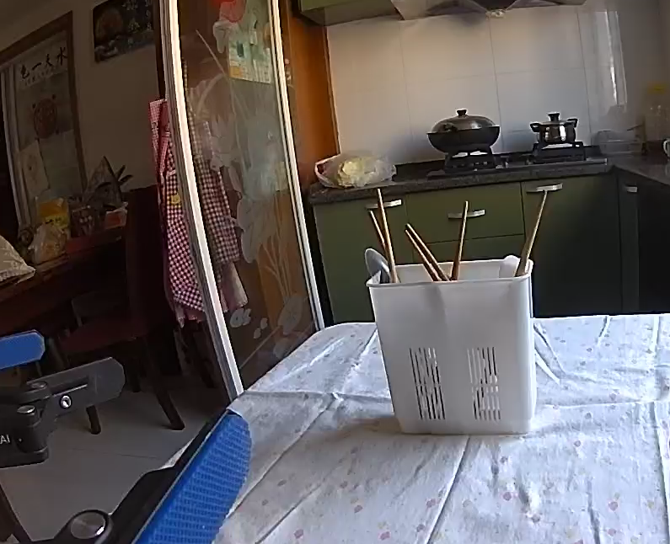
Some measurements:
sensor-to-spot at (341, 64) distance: 256 centimetres.
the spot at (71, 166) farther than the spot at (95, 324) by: 118 centimetres.
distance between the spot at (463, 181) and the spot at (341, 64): 103 centimetres.
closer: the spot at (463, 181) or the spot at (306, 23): The spot at (463, 181).
